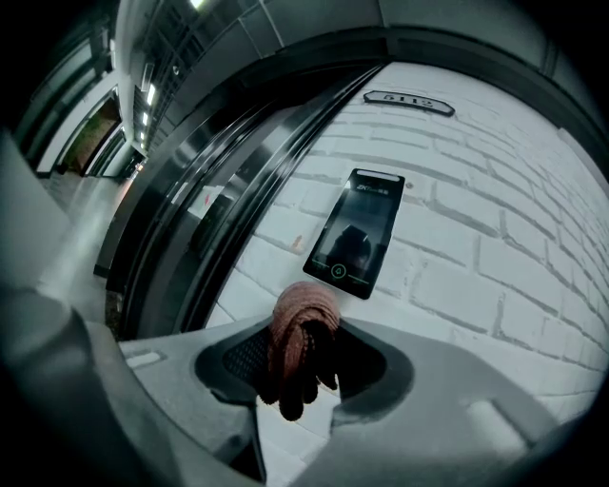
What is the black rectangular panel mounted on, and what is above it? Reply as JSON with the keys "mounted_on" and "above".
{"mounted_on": "white brick wall", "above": "number sign"}
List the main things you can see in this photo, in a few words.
gripper, reddish-brown bundle, brick wall, black panel, sign, dark-framed door, corridor
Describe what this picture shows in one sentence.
A fisheye view shows a gripper with a reddish-brown, fabric-like bundle between its jaws, facing a white brick wall with a black panel and a number sign, beside a dark-framed doorway and a long corridor.
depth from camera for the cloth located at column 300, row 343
75 millimetres
